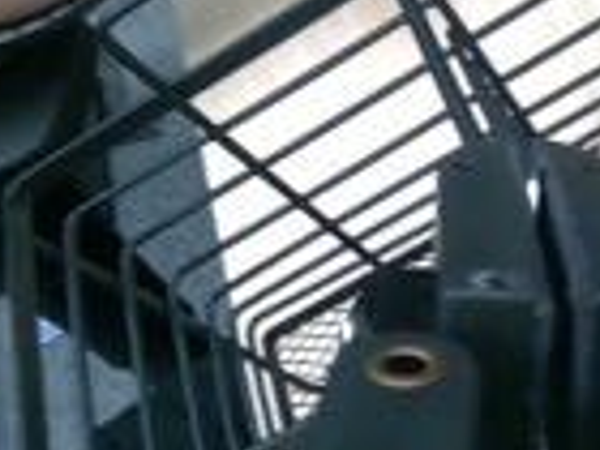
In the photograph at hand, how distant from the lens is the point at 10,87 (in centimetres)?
38.3

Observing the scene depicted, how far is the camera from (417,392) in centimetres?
6.8

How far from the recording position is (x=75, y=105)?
380 mm

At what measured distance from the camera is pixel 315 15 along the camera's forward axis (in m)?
0.18

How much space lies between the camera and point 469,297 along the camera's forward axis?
77mm

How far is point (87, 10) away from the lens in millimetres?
371

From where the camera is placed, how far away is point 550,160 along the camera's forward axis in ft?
0.34

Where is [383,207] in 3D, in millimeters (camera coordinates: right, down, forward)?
(29, -6, 311)

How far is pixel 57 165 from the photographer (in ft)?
0.65

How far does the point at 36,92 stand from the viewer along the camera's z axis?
0.38 m
